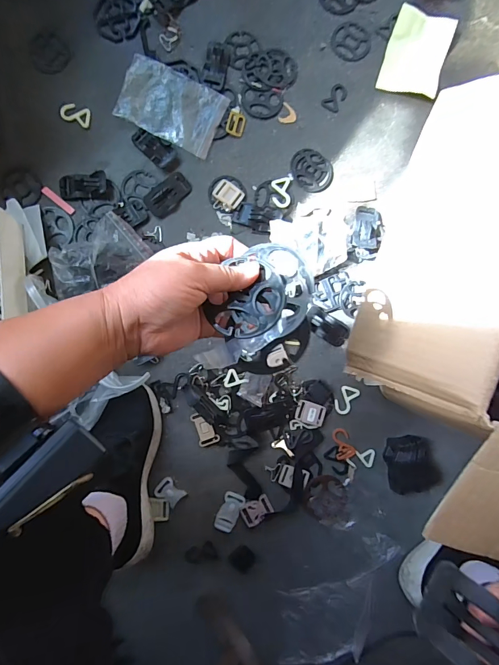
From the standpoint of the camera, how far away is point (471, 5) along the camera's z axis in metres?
0.592

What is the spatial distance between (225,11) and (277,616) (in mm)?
909

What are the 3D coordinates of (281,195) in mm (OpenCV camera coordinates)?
(48, -207, 559)

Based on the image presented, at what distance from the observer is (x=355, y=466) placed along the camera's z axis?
55.5cm

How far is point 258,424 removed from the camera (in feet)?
1.790

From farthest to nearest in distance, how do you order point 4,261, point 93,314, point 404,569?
point 404,569, point 4,261, point 93,314

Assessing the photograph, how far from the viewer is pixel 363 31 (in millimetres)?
579

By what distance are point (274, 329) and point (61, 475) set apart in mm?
163

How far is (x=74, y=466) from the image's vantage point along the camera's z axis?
0.215m

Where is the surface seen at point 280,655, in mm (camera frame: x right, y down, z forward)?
(45, 468, 537)

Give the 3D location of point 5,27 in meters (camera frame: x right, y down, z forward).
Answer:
(-0.355, -0.445, 0.542)

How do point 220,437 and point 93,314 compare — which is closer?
point 93,314

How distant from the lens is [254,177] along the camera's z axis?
56.3 cm

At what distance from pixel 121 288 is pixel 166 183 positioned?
367 mm

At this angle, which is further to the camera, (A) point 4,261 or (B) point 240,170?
(B) point 240,170

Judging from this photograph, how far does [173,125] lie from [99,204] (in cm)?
15.9

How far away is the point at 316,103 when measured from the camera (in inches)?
22.41

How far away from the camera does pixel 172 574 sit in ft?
1.793

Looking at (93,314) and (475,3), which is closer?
(93,314)

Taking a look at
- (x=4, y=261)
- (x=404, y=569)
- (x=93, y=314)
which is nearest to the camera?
(x=93, y=314)

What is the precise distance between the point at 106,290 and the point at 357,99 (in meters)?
0.538

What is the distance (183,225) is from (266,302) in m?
0.325

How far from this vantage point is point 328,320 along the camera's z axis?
550 millimetres
